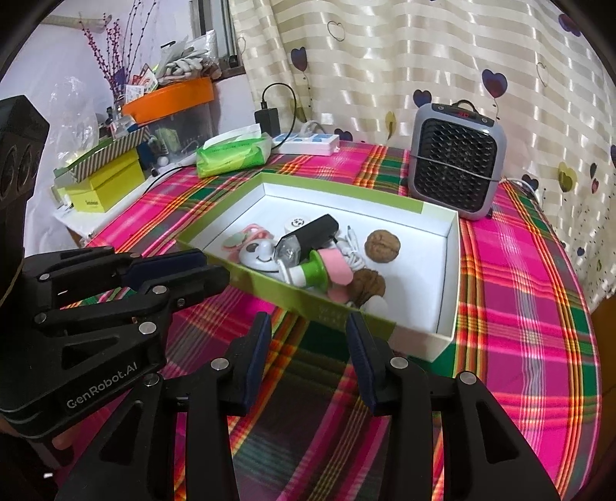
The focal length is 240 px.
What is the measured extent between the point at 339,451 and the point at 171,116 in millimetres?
681

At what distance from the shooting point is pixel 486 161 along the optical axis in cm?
18.4

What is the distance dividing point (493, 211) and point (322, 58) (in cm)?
43.3

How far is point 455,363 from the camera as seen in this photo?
0.429 ft

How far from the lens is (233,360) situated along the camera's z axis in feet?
0.258

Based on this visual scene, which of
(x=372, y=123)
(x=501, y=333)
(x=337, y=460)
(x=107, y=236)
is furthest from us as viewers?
(x=372, y=123)

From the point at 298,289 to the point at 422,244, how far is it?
14.3 centimetres

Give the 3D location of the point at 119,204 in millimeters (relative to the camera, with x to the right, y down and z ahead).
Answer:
(-412, -119, 393)

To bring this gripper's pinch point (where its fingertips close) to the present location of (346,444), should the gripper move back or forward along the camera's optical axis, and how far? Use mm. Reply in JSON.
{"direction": "back", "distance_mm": 24}

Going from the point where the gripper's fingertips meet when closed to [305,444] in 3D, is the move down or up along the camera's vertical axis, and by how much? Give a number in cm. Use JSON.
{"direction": "down", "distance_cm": 7.2}

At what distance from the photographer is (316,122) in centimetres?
46.6

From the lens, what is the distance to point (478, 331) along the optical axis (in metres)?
0.144

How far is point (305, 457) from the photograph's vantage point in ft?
0.332

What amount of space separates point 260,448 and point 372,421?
0.228 ft

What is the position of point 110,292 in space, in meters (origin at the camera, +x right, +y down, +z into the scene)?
(-0.228, 0.040, 0.204)

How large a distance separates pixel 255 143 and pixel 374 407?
413 millimetres

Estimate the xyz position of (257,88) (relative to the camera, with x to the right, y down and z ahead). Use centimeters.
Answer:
(-12.3, -42.2, 47.1)

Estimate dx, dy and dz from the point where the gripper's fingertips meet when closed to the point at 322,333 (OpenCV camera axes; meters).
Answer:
(0.010, 0.017, 0.033)

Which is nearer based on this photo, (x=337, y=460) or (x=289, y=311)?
(x=337, y=460)

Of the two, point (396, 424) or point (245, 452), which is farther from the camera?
point (245, 452)

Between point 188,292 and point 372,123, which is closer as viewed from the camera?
point 188,292

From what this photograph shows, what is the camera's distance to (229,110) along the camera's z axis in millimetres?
571

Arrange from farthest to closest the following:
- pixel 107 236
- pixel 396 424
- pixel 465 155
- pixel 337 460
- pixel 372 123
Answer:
pixel 372 123, pixel 107 236, pixel 465 155, pixel 337 460, pixel 396 424

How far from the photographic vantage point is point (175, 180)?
41.0cm

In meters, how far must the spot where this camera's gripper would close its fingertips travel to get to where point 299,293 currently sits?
0.026

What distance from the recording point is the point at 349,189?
0.803 ft

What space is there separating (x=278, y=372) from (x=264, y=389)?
0.015 m
